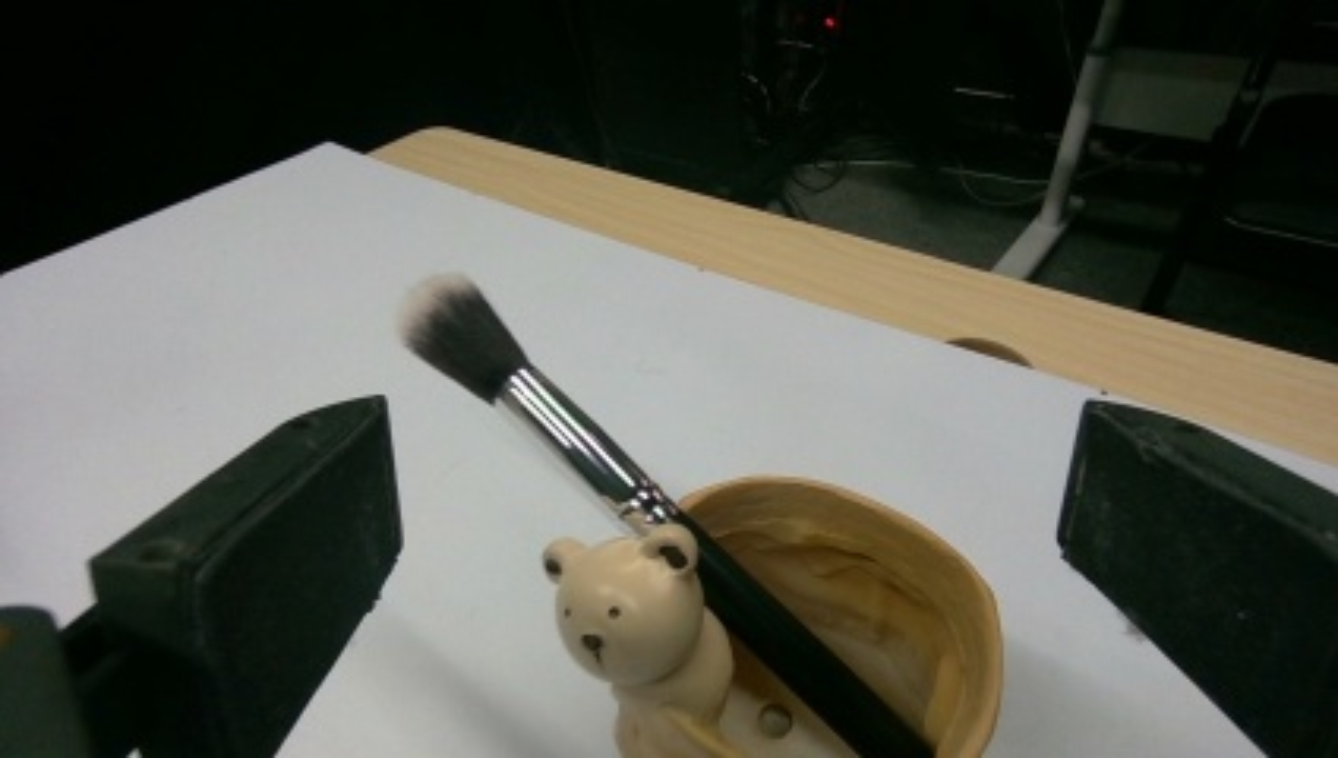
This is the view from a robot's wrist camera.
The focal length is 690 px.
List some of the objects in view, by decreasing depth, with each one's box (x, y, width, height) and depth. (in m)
1. beige bear bowl: [682, 477, 321, 281]; 0.170 m
2. makeup brush: [401, 275, 530, 483]; 0.147 m

